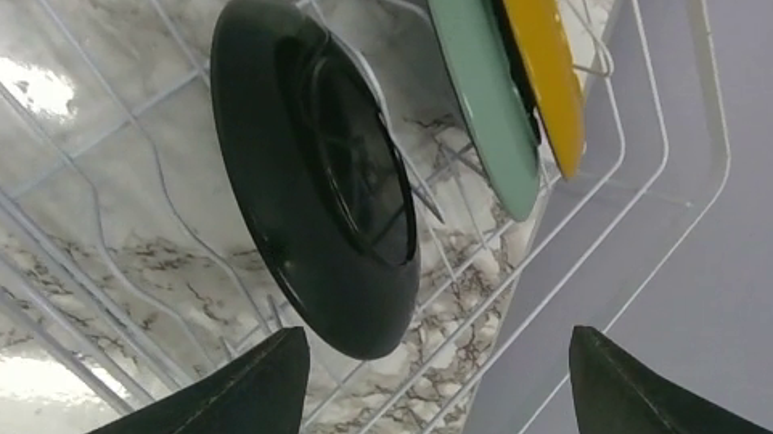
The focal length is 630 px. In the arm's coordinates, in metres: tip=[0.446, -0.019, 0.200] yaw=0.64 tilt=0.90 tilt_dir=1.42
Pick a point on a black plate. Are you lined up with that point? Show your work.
Black plate: at (323, 180)
Where the gripper would land if it went straight down: (295, 274)
Error right in the picture: about 0.019 m
Error up in the picture: about 0.026 m
Picture right, in the arm's axes = (cos(yaw), sin(yaw)) = (cos(0.64), sin(0.64)) = (0.802, 0.597)
Picture up, in the arm's axes = (-sin(yaw), cos(yaw)) = (-0.597, 0.802)
Move = error right * picture right + error up * picture up = 0.019 * (0.802, 0.597) + 0.026 * (-0.597, 0.802) = (0.000, 0.032) m
Target = tip + move = (0.446, -0.019) + (0.000, 0.032) = (0.446, 0.013) m
Distance to move = sqrt(0.000^2 + 0.032^2) = 0.032 m
Lined up (within 0.02 m)? 0.032 >= 0.02, so no
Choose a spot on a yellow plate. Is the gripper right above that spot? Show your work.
Yellow plate: at (526, 12)
Where the gripper would land if it went straight down: (295, 274)
Error right in the picture: about 0.101 m
Error up in the picture: about 0.082 m
Picture right, in the arm's axes = (cos(yaw), sin(yaw)) = (cos(0.64), sin(0.64)) = (0.802, 0.597)
Picture up, in the arm's axes = (-sin(yaw), cos(yaw)) = (-0.597, 0.802)
Move = error right * picture right + error up * picture up = 0.101 * (0.802, 0.597) + 0.082 * (-0.597, 0.802) = (0.032, 0.126) m
Target = tip + move = (0.446, -0.019) + (0.032, 0.126) = (0.478, 0.107) m
Distance to move = sqrt(0.032^2 + 0.126^2) = 0.130 m
Lined up (within 0.02 m)? 0.130 >= 0.02, so no
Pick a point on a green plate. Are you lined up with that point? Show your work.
Green plate: at (474, 63)
Where the gripper would land if it went straight down: (295, 274)
Error right in the picture: about 0.076 m
Error up in the picture: about 0.063 m
Picture right, in the arm's axes = (cos(yaw), sin(yaw)) = (cos(0.64), sin(0.64)) = (0.802, 0.597)
Picture up, in the arm's axes = (-sin(yaw), cos(yaw)) = (-0.597, 0.802)
Move = error right * picture right + error up * picture up = 0.076 * (0.802, 0.597) + 0.063 * (-0.597, 0.802) = (0.023, 0.096) m
Target = tip + move = (0.446, -0.019) + (0.023, 0.096) = (0.469, 0.077) m
Distance to move = sqrt(0.023^2 + 0.096^2) = 0.099 m
Lined up (within 0.02 m)? 0.099 >= 0.02, so no
